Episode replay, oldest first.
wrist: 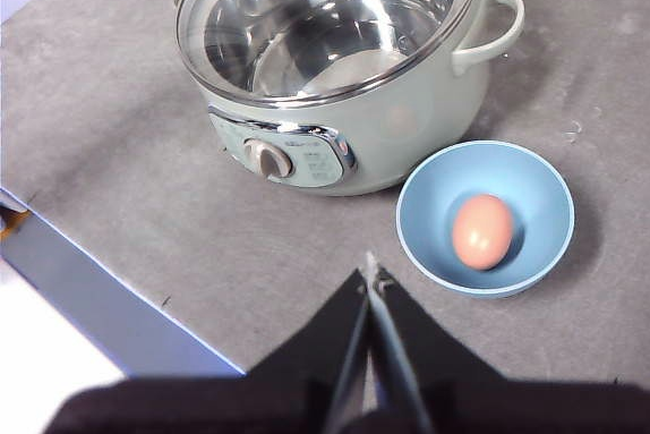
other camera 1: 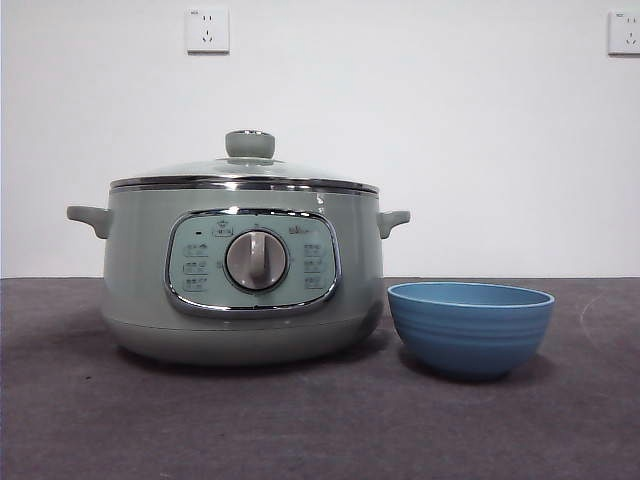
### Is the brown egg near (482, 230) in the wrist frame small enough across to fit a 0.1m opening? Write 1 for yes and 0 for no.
1

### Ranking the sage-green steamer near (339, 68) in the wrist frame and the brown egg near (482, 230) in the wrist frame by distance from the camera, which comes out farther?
sage-green steamer

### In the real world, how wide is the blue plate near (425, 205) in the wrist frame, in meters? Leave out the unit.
0.120

